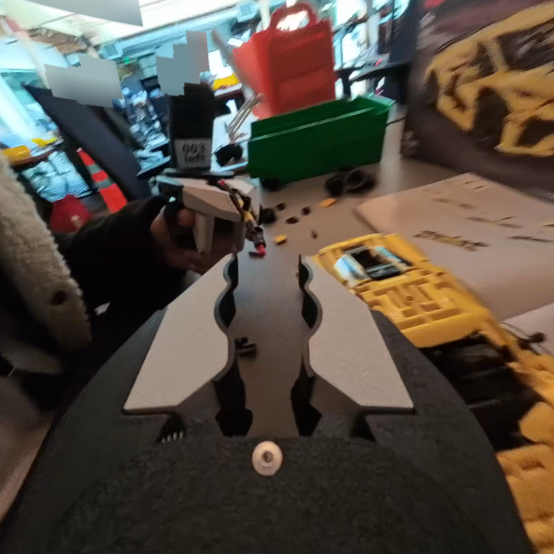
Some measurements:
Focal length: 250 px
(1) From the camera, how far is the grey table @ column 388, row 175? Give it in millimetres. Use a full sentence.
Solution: From the viewpoint of this photo, the grey table @ column 388, row 175 is 496 millimetres away.
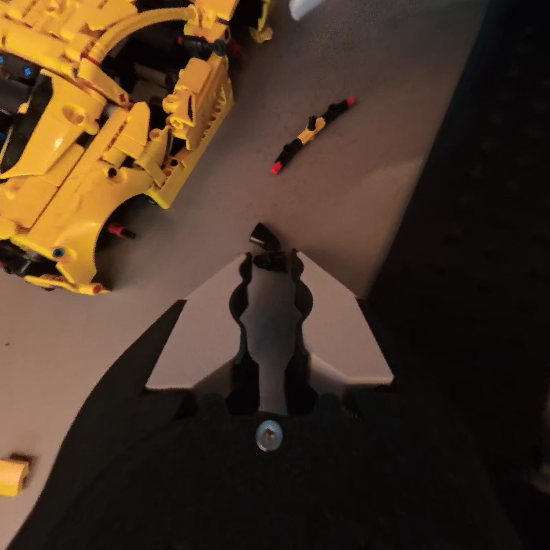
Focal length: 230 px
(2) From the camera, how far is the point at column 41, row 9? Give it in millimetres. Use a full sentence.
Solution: From the viewpoint of this photo, the point at column 41, row 9 is 113 millimetres away.
